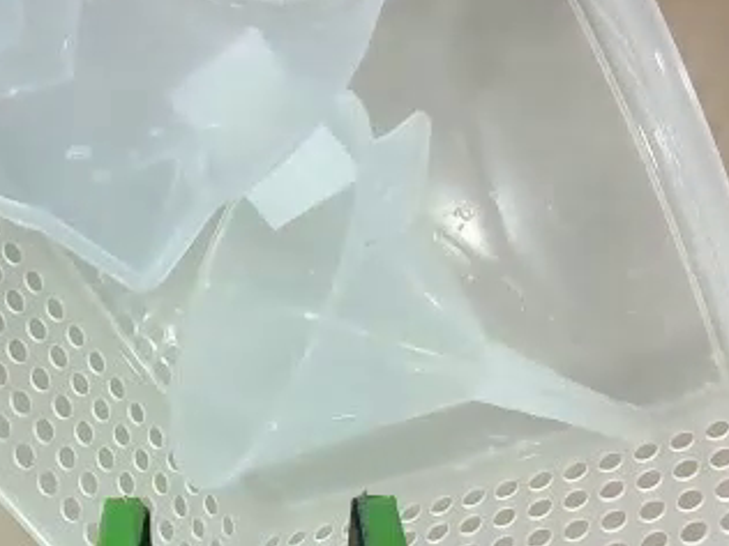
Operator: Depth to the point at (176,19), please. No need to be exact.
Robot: 9 in.
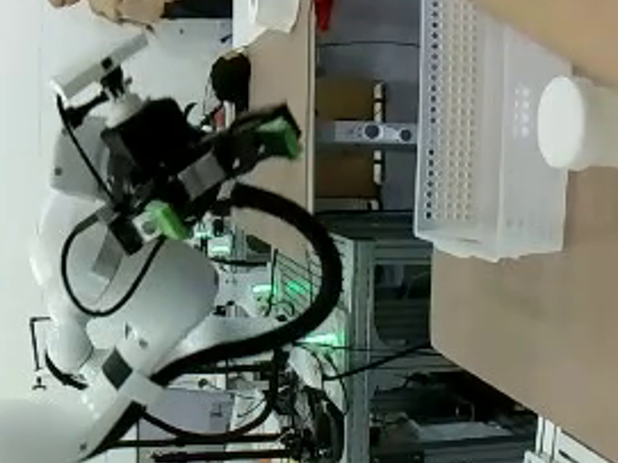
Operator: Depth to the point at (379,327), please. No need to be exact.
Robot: 88 in.
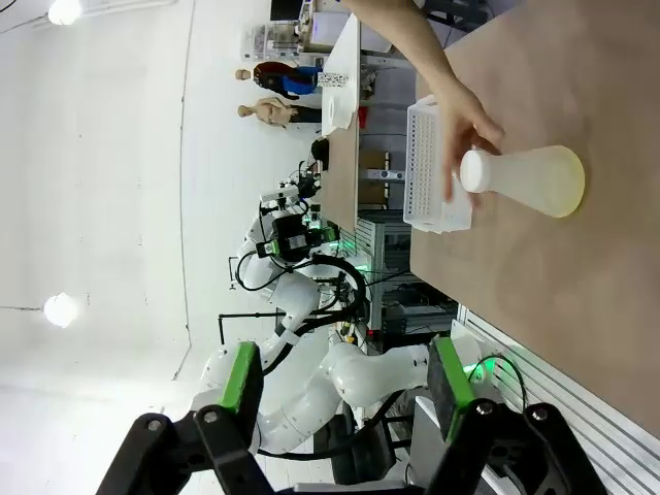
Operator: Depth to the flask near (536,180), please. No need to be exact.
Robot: 16 in.
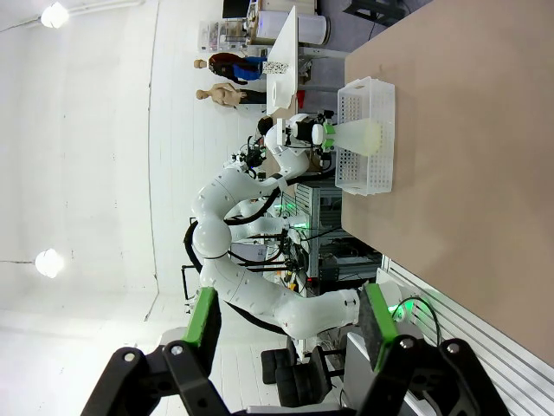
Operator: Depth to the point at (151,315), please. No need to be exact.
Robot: 167 in.
